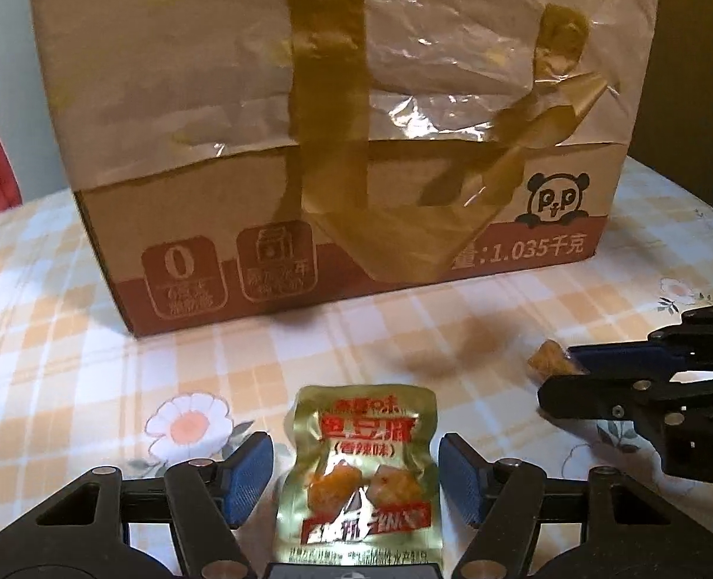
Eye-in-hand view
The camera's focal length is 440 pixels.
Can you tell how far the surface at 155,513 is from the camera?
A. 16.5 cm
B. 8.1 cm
B
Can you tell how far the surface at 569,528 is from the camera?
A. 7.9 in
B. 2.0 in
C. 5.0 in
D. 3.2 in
C
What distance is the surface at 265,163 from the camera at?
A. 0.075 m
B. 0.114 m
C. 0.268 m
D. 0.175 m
D
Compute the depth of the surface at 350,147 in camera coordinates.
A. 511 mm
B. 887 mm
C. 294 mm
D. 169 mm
D
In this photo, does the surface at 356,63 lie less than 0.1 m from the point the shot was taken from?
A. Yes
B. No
B
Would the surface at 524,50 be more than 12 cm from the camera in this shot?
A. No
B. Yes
B
